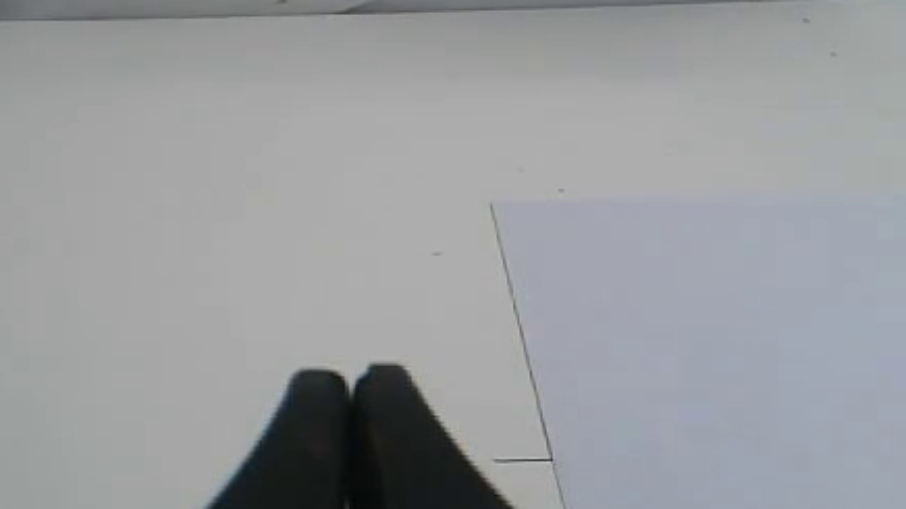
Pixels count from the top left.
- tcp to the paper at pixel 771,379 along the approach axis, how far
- 24.3 cm in the pointing direction.
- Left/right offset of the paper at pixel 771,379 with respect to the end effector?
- Probably 16.2 cm right.
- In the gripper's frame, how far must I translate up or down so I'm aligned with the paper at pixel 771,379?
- The gripper should go 12.6 cm down.
